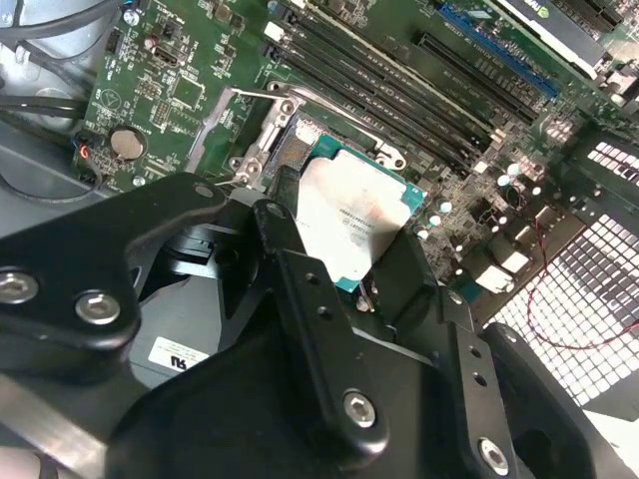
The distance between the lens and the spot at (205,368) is 2.6 inches.
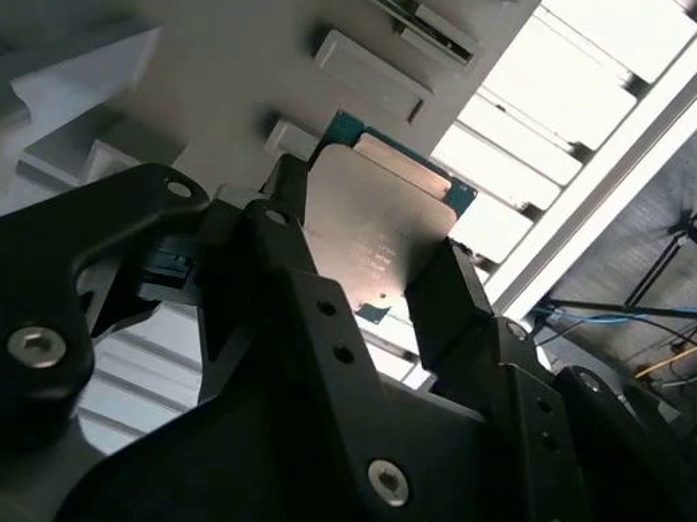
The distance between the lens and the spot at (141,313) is 4.0 inches.
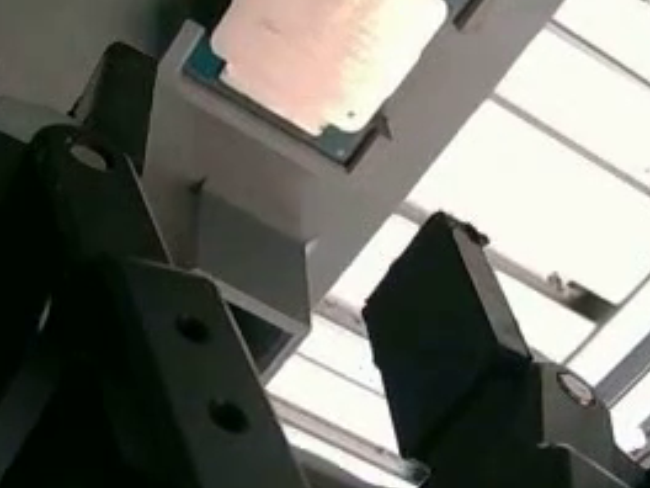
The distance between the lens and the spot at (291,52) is 8.7 inches.
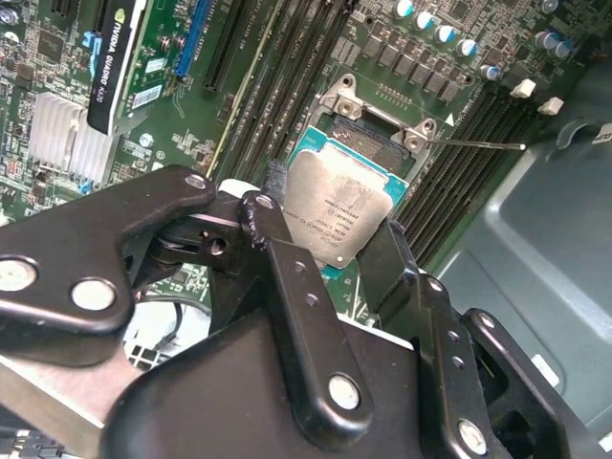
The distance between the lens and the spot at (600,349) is 6.0 inches.
